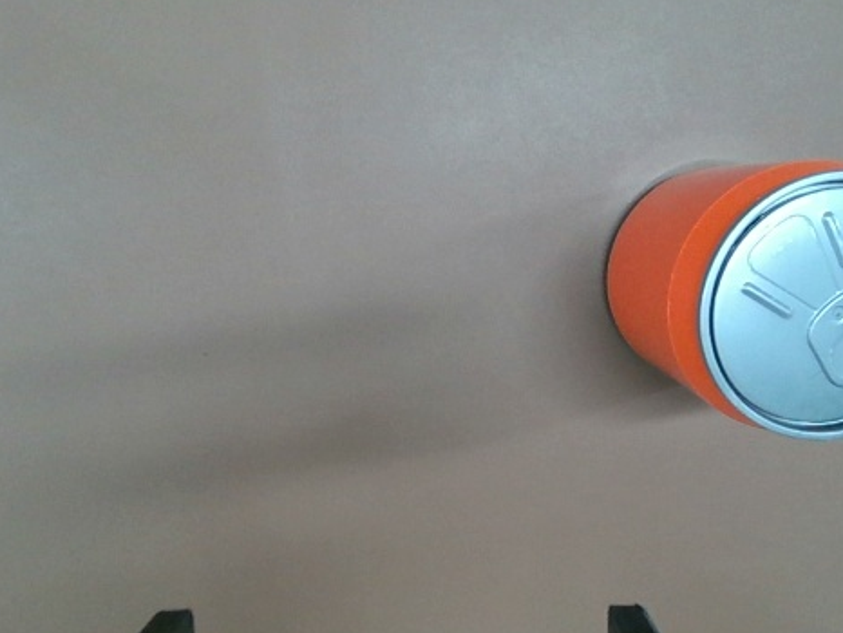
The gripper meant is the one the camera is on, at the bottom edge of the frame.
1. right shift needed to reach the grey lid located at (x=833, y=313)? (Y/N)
Y
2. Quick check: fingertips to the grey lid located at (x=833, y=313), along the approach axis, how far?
~10.5in
